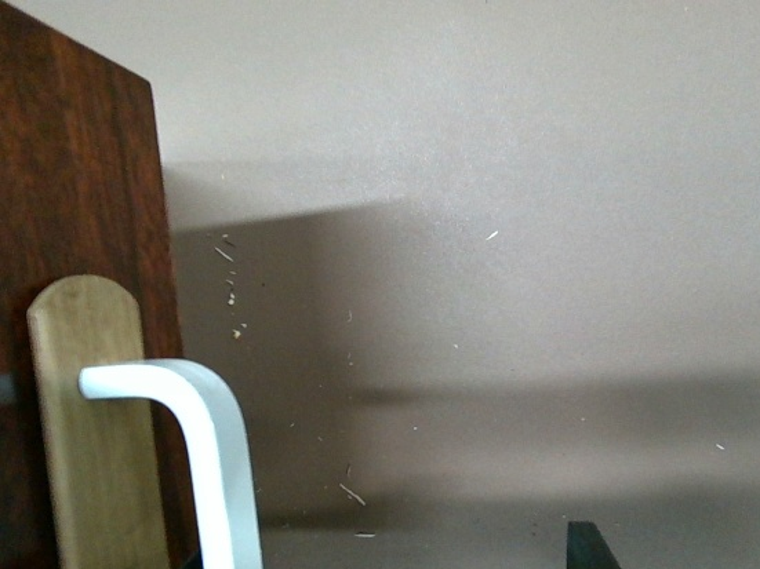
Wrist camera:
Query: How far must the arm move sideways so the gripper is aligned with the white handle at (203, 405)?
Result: left: 0.043m
